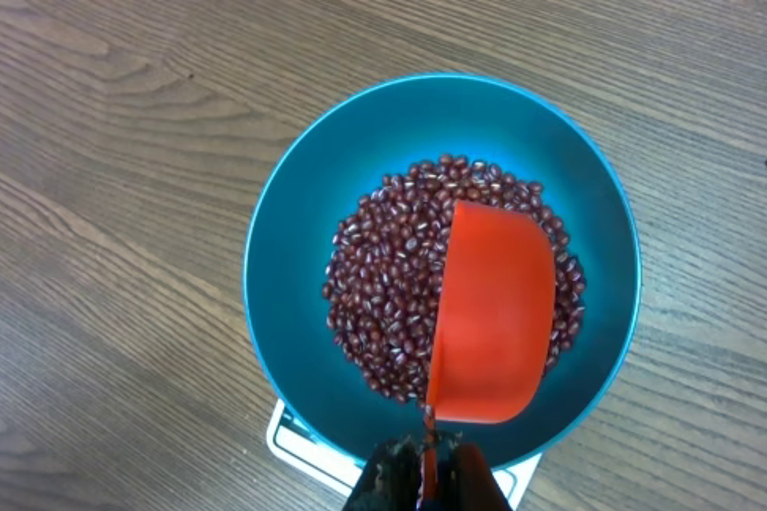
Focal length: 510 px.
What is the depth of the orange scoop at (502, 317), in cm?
12.1
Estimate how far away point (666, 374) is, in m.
0.284
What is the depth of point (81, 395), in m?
0.360
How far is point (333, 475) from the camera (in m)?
0.303
